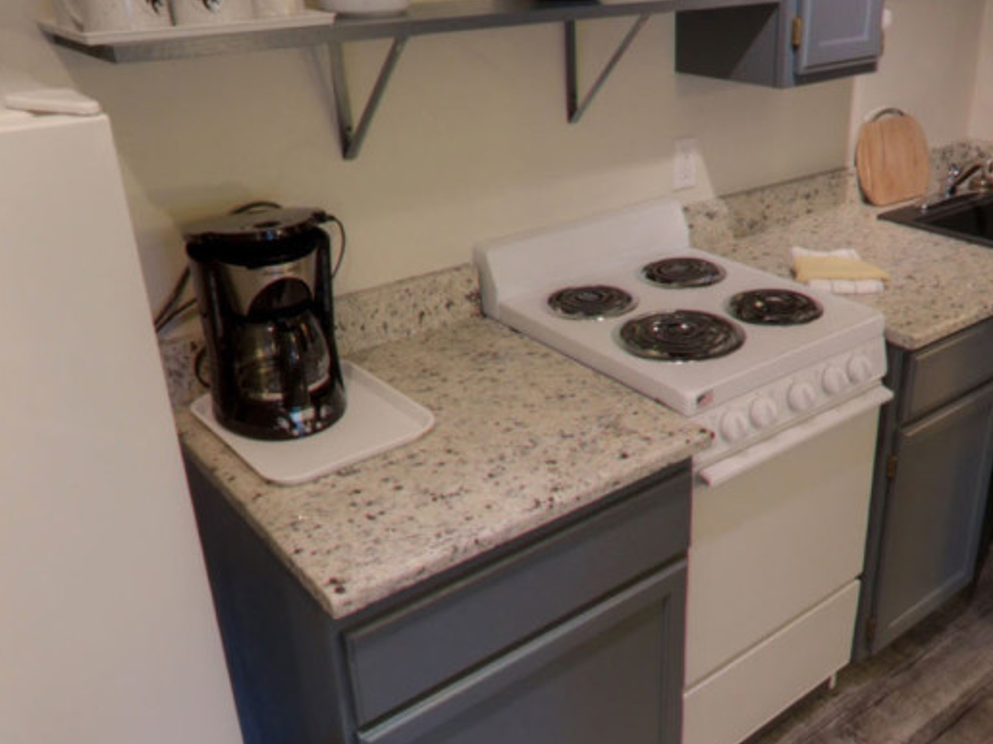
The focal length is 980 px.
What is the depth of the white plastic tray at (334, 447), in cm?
143.8
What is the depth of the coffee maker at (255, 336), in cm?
139.6
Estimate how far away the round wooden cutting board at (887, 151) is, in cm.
255.7
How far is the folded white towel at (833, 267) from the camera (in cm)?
202.1
